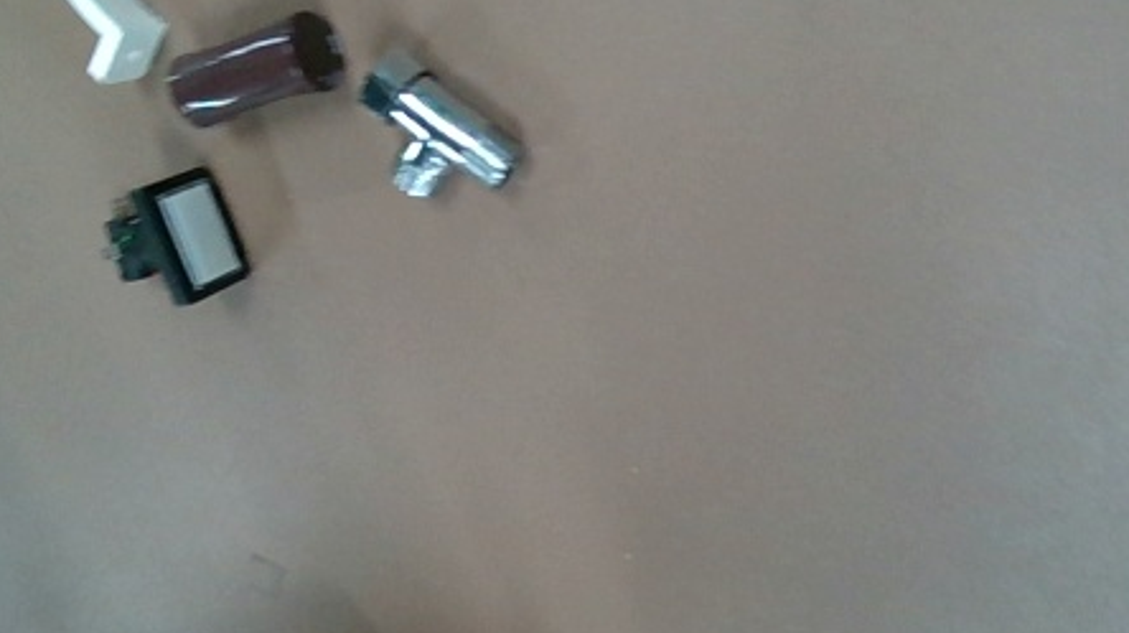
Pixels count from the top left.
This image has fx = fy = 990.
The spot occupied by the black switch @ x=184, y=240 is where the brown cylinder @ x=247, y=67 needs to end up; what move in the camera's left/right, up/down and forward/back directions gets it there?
left: 1.6 inches, down: 2.2 inches and forward: 1.9 inches

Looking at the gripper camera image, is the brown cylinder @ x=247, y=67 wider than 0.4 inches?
yes

